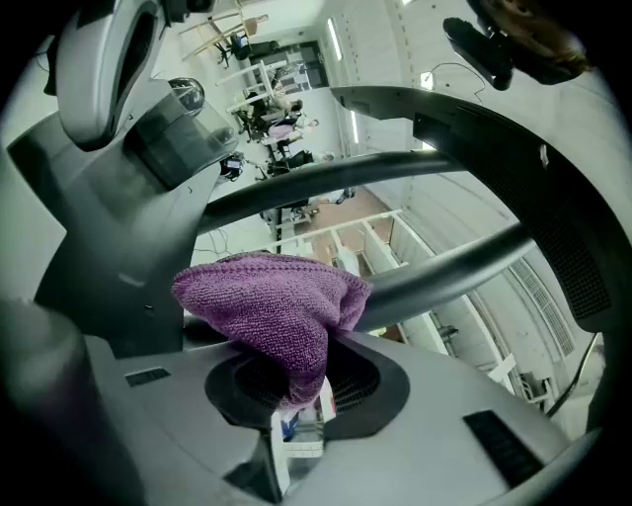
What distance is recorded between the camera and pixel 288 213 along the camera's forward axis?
3663 mm

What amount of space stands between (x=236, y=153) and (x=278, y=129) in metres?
1.723

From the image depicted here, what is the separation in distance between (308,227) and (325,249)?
183.6 centimetres

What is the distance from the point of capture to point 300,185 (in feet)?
0.732

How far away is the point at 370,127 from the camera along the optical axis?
119.84 inches

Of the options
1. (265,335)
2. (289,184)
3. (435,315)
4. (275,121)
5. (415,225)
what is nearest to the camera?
(265,335)

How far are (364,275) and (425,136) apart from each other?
6.633 ft

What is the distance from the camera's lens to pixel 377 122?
8.735 ft

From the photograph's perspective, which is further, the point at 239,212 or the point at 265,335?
the point at 239,212

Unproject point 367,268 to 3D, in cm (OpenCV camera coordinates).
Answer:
(81.6, 20.2, 211.6)

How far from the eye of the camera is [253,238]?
1.877 m

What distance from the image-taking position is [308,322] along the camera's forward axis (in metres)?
0.076

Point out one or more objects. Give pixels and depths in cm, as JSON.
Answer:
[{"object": "fuzzy purple microfibre cloth", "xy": [271, 306], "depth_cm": 7.4}]

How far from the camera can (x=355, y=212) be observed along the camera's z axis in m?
3.176

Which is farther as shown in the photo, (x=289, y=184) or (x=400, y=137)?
(x=400, y=137)

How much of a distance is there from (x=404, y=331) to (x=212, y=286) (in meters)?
1.847

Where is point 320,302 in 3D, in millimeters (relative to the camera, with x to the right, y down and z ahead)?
(5, 28, 85)

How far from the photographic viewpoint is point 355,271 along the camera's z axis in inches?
56.58
